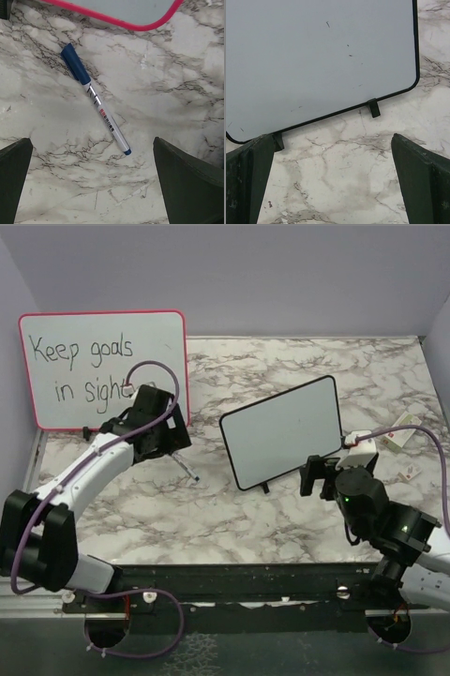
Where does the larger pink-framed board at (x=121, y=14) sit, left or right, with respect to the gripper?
right

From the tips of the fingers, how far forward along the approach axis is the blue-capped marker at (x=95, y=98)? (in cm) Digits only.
7.1

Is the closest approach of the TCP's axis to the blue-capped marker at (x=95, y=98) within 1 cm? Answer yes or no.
No

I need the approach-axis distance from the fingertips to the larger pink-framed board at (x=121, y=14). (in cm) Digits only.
8.3

